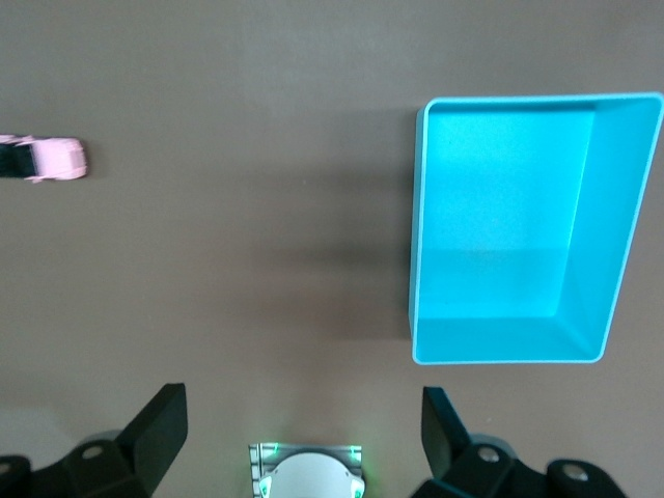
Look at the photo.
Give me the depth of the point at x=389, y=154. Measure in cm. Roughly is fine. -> Around 52 cm
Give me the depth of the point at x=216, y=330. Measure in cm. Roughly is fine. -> Around 62 cm
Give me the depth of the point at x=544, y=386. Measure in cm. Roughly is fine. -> Around 64 cm
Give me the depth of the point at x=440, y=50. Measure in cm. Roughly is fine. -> Around 47 cm
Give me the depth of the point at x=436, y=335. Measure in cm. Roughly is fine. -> Around 56 cm
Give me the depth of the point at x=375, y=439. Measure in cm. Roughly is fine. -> Around 69 cm
